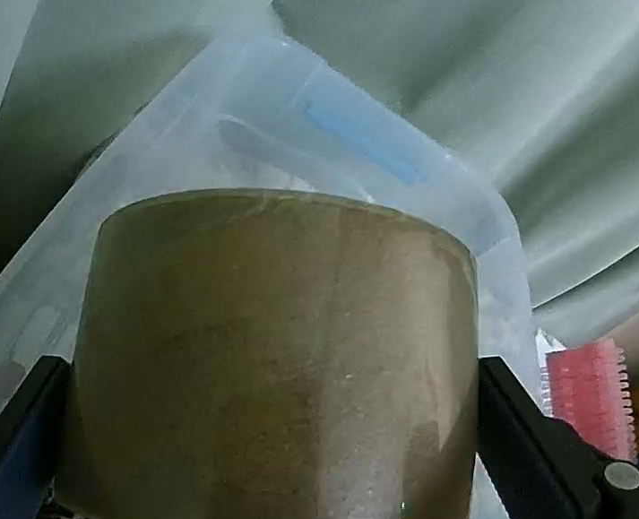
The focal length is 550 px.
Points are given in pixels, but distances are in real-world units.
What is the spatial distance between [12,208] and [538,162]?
47.9 centimetres

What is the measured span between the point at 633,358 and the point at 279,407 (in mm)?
679

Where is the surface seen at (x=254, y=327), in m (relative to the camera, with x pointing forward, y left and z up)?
(0.079, 0.009, -0.010)

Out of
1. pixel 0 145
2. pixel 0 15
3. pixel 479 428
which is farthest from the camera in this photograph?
pixel 0 145

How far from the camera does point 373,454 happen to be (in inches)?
3.11

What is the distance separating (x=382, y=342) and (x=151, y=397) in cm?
3.6

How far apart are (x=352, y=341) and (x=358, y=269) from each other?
0.011 m

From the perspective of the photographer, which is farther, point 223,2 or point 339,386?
point 223,2

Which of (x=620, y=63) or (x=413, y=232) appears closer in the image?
(x=413, y=232)

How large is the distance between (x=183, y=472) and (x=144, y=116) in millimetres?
159

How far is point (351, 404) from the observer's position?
79 mm

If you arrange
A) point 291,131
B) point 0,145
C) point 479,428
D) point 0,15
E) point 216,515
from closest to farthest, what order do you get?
point 216,515, point 479,428, point 0,15, point 291,131, point 0,145

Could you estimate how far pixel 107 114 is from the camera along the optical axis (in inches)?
15.32

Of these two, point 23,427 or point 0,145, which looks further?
point 0,145

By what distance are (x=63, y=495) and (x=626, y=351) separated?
0.686 meters

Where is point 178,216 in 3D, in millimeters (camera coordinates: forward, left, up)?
(84, 22, 7)

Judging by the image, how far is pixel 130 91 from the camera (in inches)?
14.87

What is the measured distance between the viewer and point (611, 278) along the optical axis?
0.516 metres

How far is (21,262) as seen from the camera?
135 mm

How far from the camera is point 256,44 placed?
283 mm

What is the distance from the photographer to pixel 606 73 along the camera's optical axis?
40.5 centimetres

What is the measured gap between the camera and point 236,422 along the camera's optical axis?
2.96 inches

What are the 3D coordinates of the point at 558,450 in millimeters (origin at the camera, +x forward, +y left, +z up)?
(84, -41, -33)
